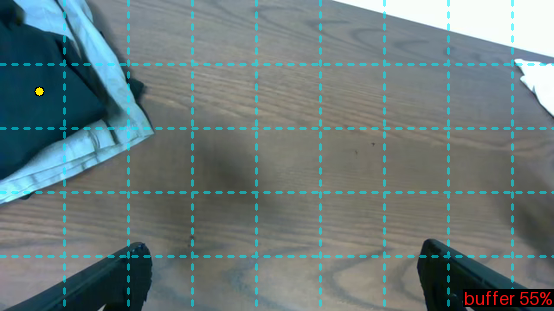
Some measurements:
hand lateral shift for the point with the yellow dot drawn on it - left 20.8 cm
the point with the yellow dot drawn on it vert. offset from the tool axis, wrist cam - up 1.7 cm
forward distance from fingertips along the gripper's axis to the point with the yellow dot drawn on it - 17.0 cm
